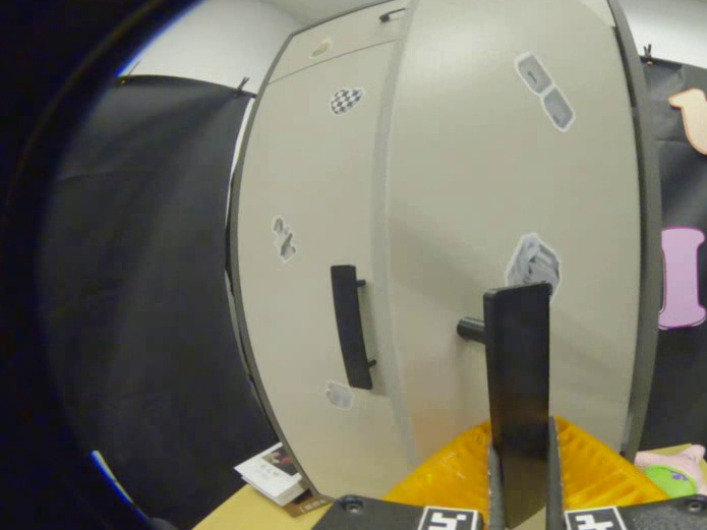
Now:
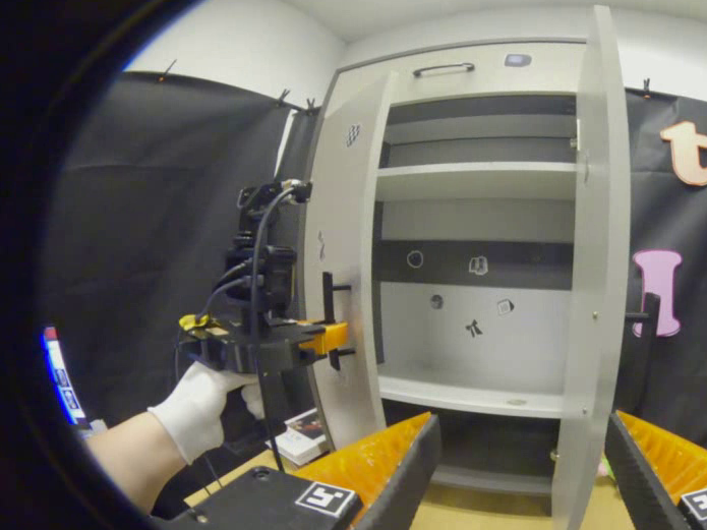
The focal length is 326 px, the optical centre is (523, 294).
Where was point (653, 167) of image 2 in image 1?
[665, 136]
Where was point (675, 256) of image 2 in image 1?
[698, 234]
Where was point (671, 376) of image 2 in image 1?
[696, 369]
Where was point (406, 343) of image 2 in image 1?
hidden
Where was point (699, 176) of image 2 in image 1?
out of view
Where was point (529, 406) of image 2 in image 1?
hidden
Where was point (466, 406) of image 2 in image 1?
hidden
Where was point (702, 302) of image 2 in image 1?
out of view
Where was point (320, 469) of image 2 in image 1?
on the gripper
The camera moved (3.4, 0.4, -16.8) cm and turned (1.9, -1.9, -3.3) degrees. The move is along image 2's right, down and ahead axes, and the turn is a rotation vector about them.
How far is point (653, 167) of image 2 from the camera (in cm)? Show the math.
Same point in image 1: (665, 136)
Lens distortion: too large to triangulate
Estimated depth ≈ 95.9 cm
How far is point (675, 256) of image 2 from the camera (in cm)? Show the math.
Same point in image 1: (698, 234)
Lens distortion: too large to triangulate
Estimated depth ≈ 97.7 cm
